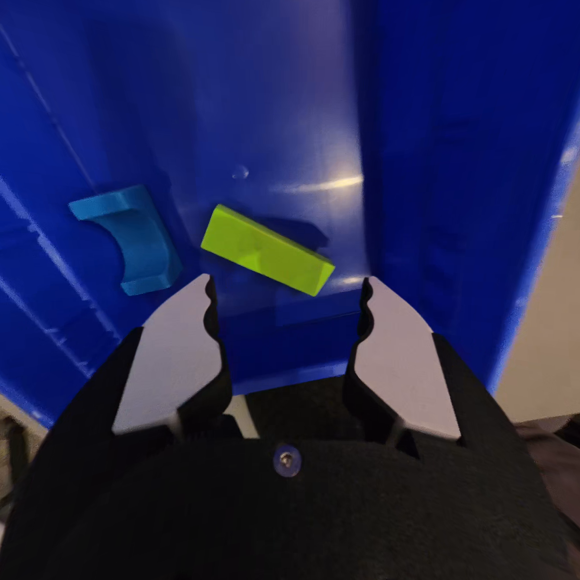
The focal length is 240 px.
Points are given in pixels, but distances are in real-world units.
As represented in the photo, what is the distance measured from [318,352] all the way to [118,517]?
0.160 metres

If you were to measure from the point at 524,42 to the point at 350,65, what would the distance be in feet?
0.290

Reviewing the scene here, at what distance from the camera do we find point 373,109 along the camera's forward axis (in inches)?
5.67

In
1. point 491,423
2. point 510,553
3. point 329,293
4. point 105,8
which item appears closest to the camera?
point 510,553

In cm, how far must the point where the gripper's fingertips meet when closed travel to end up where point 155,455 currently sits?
10.7

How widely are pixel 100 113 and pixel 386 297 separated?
182 millimetres

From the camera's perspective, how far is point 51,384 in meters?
0.116

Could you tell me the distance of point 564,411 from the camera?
1.076 ft

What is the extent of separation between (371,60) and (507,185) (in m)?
0.105

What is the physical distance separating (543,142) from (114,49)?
189 mm

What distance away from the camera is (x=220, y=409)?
0.075m

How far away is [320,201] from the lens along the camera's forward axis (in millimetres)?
169

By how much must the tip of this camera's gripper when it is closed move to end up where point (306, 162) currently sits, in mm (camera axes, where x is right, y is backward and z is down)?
(11, -12, -74)

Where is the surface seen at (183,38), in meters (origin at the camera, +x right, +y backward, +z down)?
(-0.054, -0.124, -0.128)

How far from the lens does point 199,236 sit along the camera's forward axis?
17.5 cm

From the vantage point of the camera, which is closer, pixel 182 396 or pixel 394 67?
pixel 182 396

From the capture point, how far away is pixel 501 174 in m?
0.087

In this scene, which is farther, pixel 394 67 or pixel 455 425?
pixel 394 67

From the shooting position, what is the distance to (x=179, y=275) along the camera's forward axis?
18.9 centimetres

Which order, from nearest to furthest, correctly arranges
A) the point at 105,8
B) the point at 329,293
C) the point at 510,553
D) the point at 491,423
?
the point at 510,553 < the point at 491,423 < the point at 105,8 < the point at 329,293

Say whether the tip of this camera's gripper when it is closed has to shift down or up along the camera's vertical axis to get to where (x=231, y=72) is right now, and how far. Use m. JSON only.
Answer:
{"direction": "up", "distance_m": 0.110}

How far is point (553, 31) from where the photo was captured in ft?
0.211

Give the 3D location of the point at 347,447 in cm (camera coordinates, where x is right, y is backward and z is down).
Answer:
(1.2, -5.2, 3.3)

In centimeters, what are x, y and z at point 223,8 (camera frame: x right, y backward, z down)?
(-3.2, -11.9, -13.8)

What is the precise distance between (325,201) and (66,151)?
158 millimetres

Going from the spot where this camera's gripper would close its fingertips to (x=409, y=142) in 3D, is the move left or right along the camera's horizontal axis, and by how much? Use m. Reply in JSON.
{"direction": "right", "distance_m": 0.064}

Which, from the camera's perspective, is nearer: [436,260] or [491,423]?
[491,423]
